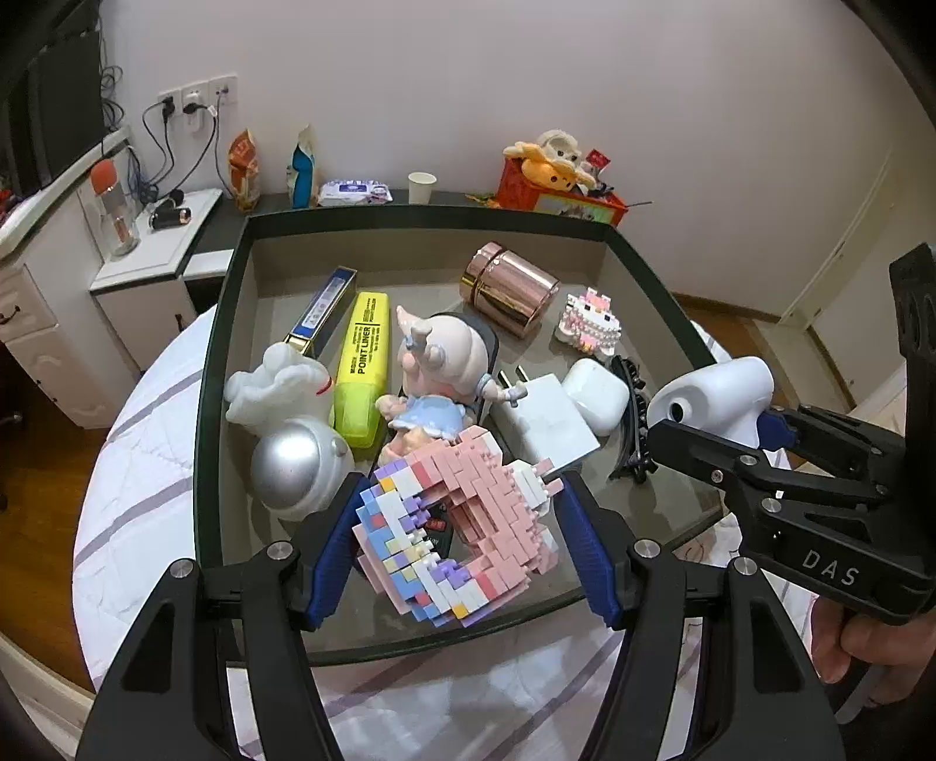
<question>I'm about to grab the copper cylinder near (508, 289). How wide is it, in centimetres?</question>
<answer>5.5cm</answer>
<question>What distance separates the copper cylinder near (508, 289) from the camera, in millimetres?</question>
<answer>213mm</answer>
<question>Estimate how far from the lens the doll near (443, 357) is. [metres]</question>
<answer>0.144m</answer>
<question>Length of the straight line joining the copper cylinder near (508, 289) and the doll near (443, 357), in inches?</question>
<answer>3.6in</answer>
